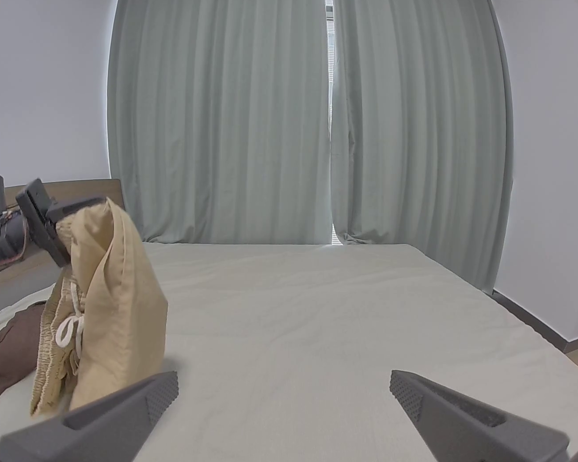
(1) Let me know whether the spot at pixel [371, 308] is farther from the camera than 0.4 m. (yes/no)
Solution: yes
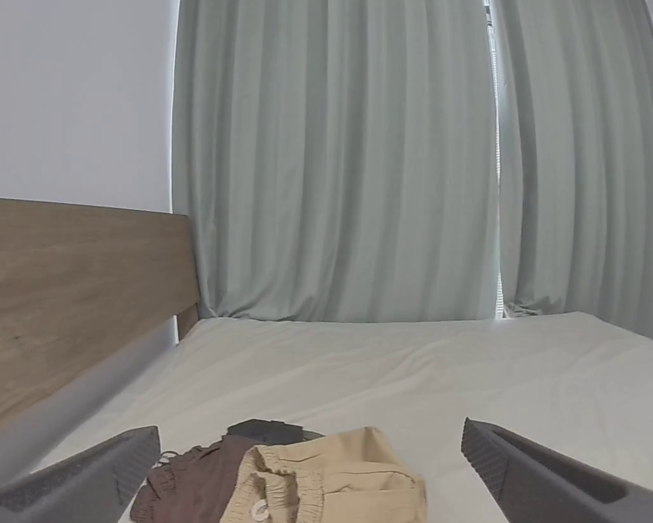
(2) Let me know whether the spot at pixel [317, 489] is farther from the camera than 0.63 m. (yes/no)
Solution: no
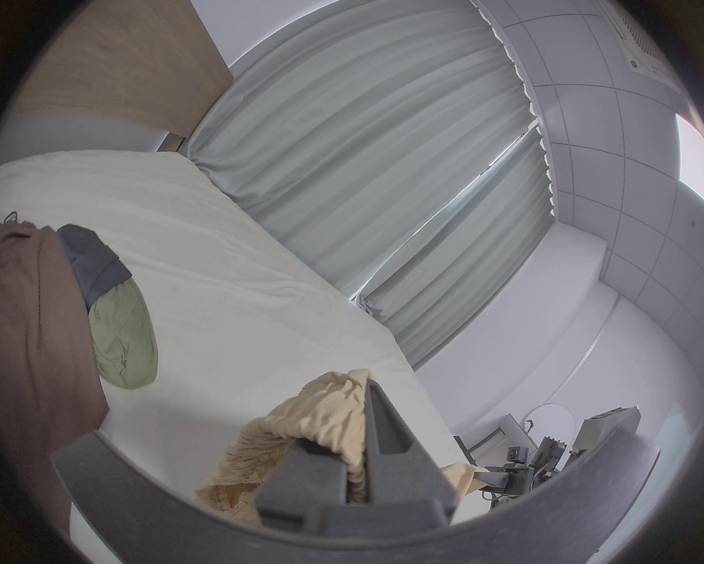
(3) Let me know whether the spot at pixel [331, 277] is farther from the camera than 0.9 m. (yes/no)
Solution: yes
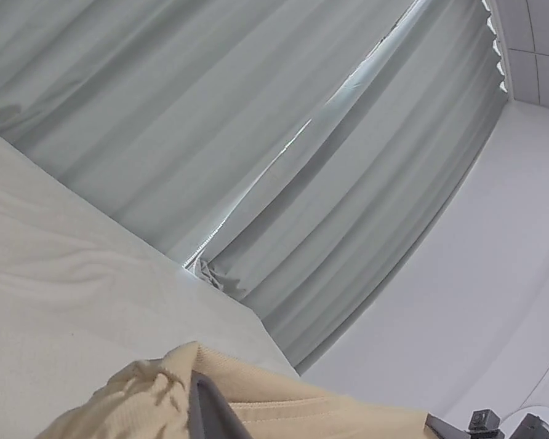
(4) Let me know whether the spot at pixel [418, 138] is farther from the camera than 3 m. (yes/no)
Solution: no
